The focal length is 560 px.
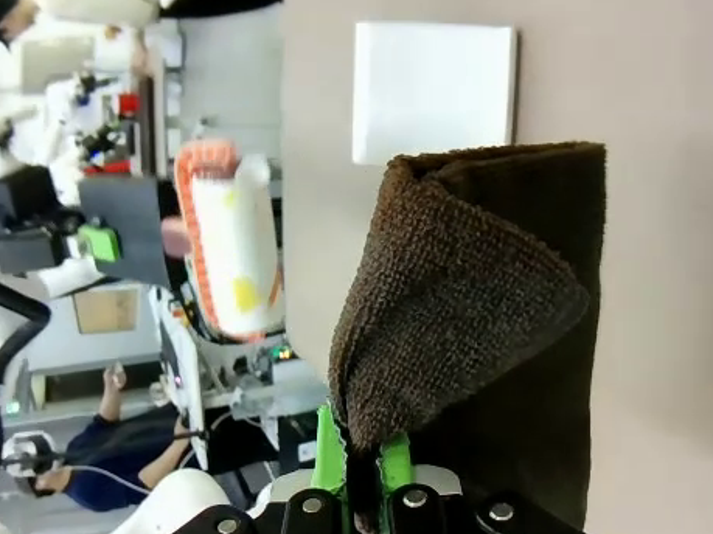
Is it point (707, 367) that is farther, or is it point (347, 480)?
point (707, 367)

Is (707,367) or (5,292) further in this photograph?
(5,292)

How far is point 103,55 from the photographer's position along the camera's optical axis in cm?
428.0

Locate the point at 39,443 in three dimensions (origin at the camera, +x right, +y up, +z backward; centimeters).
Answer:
(-127.9, -71.4, -197.3)

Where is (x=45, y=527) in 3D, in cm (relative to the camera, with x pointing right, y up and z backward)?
(-213.9, -180.1, -322.3)

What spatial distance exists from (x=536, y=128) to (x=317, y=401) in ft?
6.81

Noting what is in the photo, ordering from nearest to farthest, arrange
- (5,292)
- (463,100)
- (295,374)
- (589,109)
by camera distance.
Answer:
(589,109) < (463,100) < (5,292) < (295,374)

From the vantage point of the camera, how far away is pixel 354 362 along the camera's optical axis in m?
0.13

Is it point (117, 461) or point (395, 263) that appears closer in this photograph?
point (395, 263)

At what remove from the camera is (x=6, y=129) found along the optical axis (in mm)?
433

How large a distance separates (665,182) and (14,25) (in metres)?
2.32

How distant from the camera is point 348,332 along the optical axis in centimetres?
12.8

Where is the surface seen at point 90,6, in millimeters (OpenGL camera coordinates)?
(-959, 950, -1756)

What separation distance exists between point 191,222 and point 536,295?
0.26 meters

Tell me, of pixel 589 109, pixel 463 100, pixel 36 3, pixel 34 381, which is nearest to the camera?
pixel 589 109

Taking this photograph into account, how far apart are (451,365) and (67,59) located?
5.12 metres

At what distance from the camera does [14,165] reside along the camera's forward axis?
44.5 centimetres

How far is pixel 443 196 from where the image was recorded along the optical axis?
0.388ft

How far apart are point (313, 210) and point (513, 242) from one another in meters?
0.63

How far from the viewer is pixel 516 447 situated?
15.3 cm

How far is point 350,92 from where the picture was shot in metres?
0.60

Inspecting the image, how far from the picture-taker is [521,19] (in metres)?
0.37
